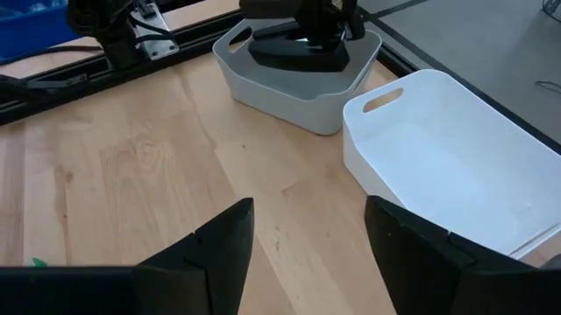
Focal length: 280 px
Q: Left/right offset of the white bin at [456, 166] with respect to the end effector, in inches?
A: Probably 7.9 in to the right.
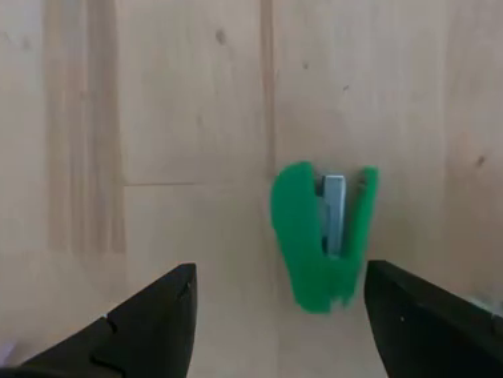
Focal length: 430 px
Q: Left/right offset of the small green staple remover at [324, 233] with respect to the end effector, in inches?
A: Probably 0.5 in to the right.
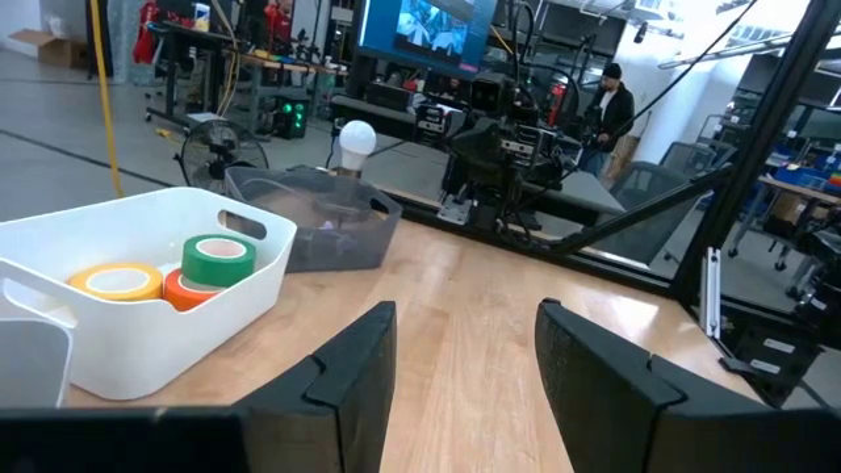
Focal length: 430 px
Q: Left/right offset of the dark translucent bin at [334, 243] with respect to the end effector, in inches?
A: Probably 4.5 in to the left.
